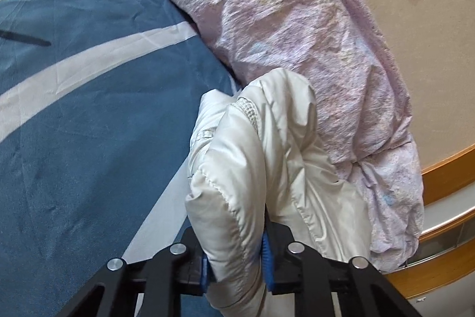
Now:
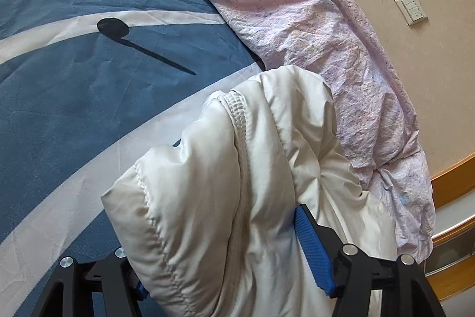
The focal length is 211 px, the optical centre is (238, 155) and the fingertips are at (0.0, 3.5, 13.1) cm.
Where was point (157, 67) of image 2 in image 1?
out of view
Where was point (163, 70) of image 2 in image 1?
[0, 51]
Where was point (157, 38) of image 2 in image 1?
[14, 8]
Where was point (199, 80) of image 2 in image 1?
[52, 49]
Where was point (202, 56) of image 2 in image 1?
[77, 17]
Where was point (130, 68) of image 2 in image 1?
out of view
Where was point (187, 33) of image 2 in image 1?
out of view
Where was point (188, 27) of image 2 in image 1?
out of view
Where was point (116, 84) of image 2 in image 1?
out of view
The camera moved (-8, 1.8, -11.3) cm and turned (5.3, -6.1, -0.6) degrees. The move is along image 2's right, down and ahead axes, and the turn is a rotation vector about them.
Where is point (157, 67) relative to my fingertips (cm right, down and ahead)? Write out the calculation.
Same point in image 1: out of view, so can't triangulate
Estimated depth ≈ 18.3 cm
Right of the camera ≈ -7.9 cm
Down from the camera ≈ -8.5 cm
Offset = (right, down, depth) - fingertips = (-7.9, -8.5, 18.3) - (0.0, 3.5, 13.1) = (-7.9, -12.0, 5.2) cm
Between the fingers? no
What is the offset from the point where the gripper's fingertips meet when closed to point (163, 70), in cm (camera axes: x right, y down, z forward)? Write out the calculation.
Same point in image 1: (0, 51)
Lens distortion: too large to triangulate
Estimated depth ≈ 18.8 cm
Right of the camera ≈ -7.4 cm
Down from the camera ≈ -8.4 cm
Offset = (right, down, depth) - fingertips = (-7.4, -8.4, 18.8) - (0.0, 3.5, 13.1) = (-7.4, -11.9, 5.7) cm
Between the fingers? no
